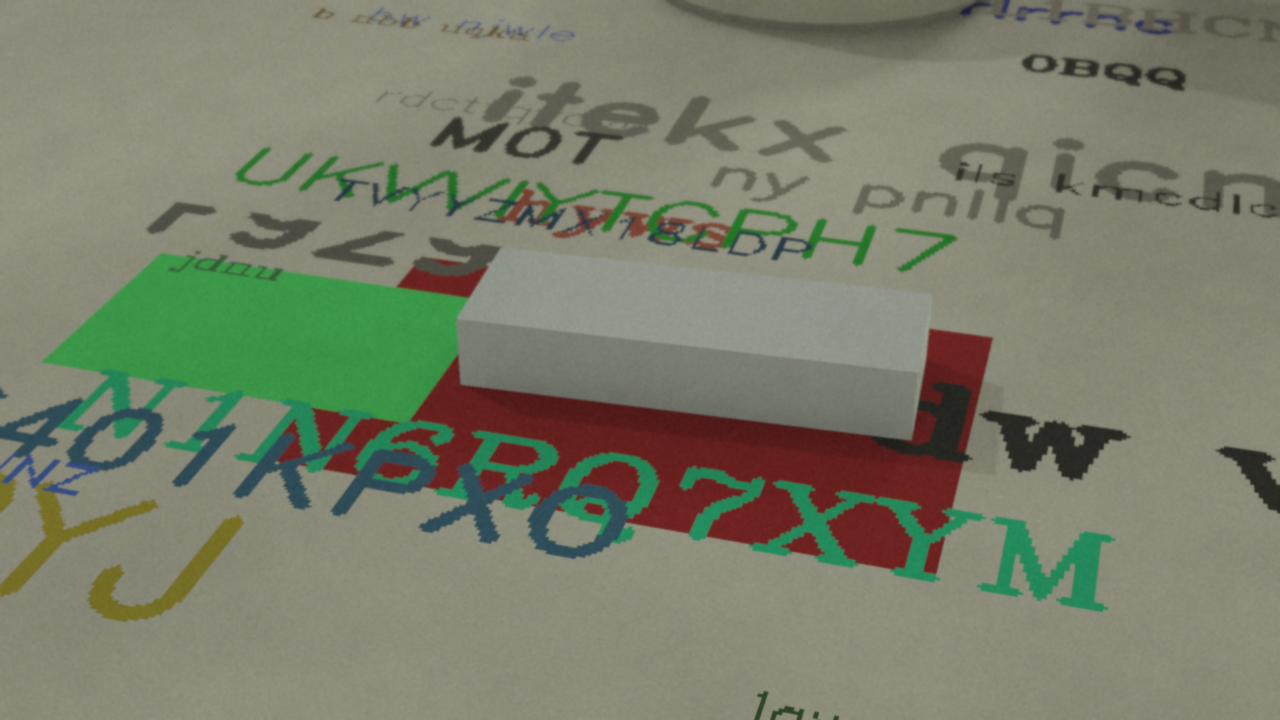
[request] Give me the depth of the block @ [698, 341].
[A] 32.8 centimetres [B] 15.6 centimetres [C] 7.4 centimetres [D] 68.9 centimetres
[reply] A
[request] Depth estimate for the spot at pixel [432, 569], please.
[A] 29.5 centimetres [B] 15.5 centimetres
[reply] A
[request] Less than 20 centimetres between the lens and the spot at pixel [946, 403]?
[A] No [B] Yes
[reply] A
[request] Is it more than 37 centimetres from the camera to the spot at pixel [359, 45]?
[A] Yes [B] No
[reply] A
